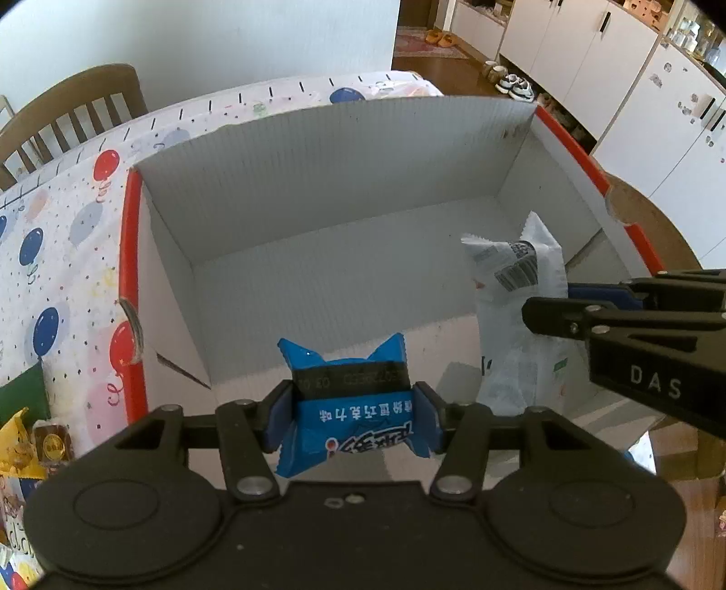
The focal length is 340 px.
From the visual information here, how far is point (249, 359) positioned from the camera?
0.207 metres

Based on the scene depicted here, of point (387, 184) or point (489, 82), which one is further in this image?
point (489, 82)

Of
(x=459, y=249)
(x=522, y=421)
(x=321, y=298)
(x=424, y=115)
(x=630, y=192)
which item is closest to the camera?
(x=522, y=421)

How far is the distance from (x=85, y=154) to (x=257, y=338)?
0.356 m

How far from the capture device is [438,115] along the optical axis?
186 mm

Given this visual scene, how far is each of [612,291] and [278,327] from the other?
19.6 centimetres

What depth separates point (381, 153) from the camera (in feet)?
0.664

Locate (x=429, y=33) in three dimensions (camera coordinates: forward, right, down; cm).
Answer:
(191.0, 56.3, -212.0)

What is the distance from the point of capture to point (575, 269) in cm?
20.8

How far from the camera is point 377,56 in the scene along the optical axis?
35.48 inches

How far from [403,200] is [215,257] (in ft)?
0.489

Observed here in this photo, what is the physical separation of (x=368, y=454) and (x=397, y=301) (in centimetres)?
10.3

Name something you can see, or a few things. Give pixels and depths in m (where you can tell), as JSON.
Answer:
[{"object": "balloon-print cloth", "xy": [59, 254]}, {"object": "white cardboard box", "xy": [318, 191], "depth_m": 0.215}, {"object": "blue snack packet", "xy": [350, 427], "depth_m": 0.129}]

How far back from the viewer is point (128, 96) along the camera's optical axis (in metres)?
0.437

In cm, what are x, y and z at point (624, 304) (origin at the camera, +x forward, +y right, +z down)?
(12.2, 12.5, -0.2)

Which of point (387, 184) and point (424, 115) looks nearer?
point (424, 115)

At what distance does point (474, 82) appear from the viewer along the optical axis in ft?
5.626

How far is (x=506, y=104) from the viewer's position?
185 millimetres
